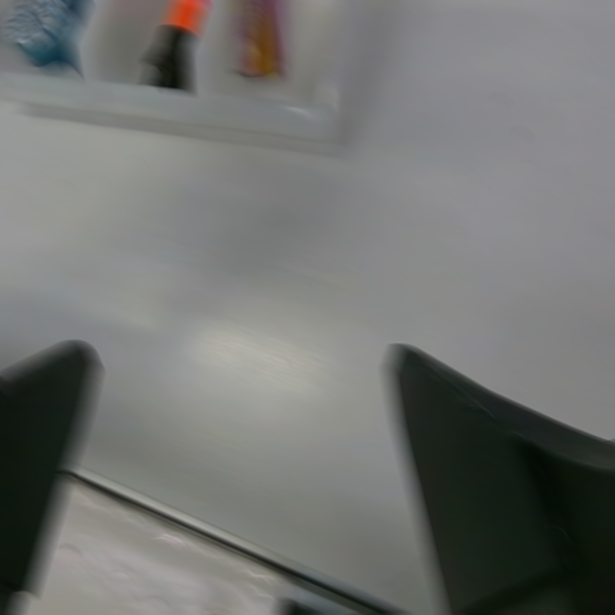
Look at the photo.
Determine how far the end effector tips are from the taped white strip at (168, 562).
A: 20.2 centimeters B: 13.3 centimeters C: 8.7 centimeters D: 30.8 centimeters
D
